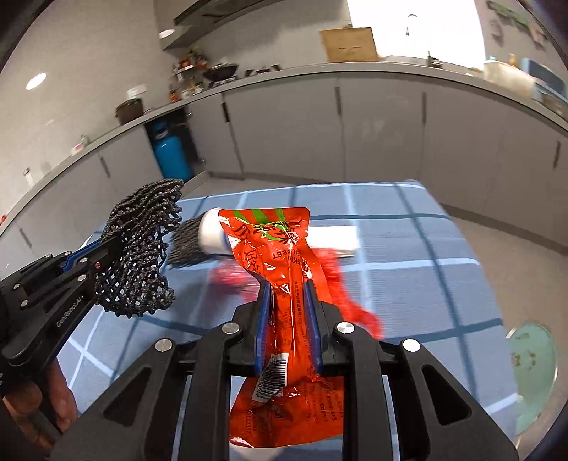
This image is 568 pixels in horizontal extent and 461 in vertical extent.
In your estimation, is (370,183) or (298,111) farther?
(298,111)

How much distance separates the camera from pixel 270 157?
144.4cm

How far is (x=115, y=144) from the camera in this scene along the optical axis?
1.10 meters

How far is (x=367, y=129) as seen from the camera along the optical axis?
0.98 m

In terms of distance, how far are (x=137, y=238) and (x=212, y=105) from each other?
160.3 cm

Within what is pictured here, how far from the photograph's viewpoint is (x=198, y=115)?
59.30 inches

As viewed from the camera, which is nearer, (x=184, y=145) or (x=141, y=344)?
(x=141, y=344)

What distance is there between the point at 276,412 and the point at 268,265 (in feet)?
0.28

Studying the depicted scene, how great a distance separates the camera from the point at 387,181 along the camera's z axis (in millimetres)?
1102

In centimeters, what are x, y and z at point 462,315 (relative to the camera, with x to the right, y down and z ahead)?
(20.9, 9.8, 18.1)

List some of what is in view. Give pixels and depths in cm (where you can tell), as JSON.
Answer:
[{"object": "white paper cup", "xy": [211, 236], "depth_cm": 29.1}, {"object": "pale green bin", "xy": [533, 368]}, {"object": "white packet", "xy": [336, 238], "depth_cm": 29.8}, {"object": "orange snack wrapper", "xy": [281, 249], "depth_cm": 13.8}]

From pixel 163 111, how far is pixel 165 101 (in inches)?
26.39

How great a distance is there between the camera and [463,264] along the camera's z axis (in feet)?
0.76

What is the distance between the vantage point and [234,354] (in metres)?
0.07

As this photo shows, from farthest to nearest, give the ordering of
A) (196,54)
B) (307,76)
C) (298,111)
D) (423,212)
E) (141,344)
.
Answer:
(196,54)
(298,111)
(307,76)
(423,212)
(141,344)

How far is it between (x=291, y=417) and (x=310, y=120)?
1272 mm

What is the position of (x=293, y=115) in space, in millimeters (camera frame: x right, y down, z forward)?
(51, -684, 1146)

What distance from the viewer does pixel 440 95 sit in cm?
64.8
